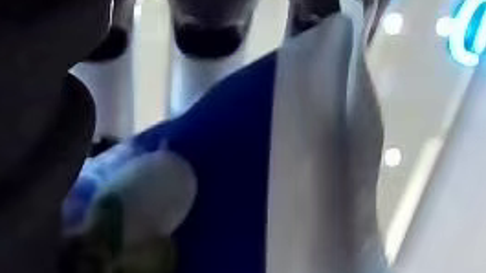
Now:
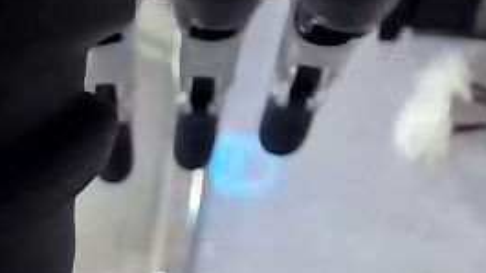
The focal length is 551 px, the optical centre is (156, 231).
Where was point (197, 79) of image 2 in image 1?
moved
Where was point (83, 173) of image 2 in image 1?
on the gripper
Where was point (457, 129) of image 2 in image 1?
out of view
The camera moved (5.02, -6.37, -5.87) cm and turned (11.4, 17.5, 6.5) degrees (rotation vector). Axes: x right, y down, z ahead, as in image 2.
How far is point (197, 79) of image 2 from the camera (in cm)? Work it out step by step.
Same point in image 1: it moved, so can't triangulate
Depth by eye ≈ 17.3 cm
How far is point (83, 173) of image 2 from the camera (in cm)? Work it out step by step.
Same point in image 1: it moves with the camera, so can't triangulate
Depth by eye ≈ 7.0 cm
